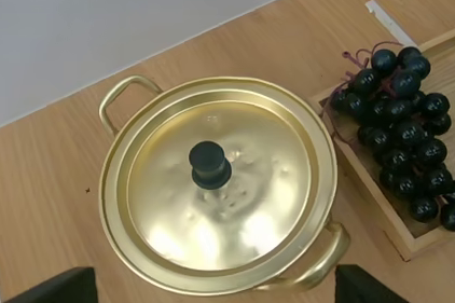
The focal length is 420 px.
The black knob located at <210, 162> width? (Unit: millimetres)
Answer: Close to 24 millimetres.
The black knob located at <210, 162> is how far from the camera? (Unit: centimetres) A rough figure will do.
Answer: Roughly 27 centimetres.
